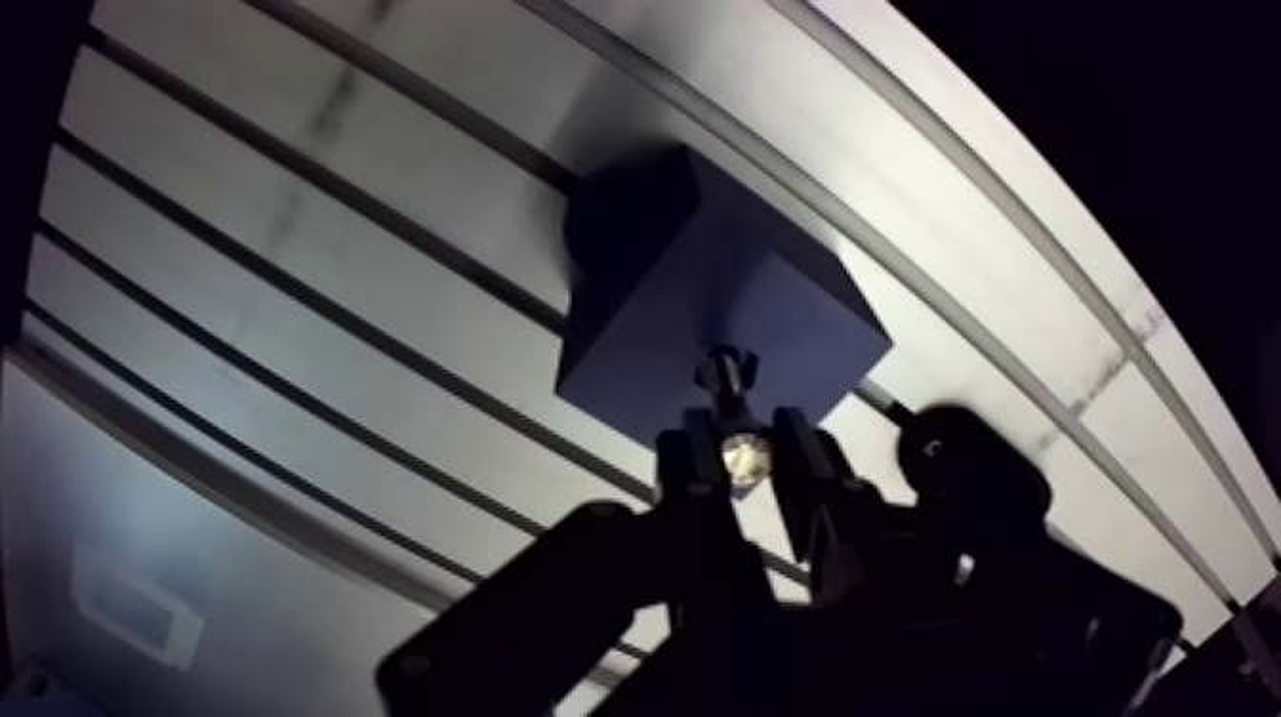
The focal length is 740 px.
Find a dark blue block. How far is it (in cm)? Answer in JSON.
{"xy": [704, 275], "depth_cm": 20.1}
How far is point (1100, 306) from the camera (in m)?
0.28
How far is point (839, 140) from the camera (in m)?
0.25
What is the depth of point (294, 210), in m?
0.27
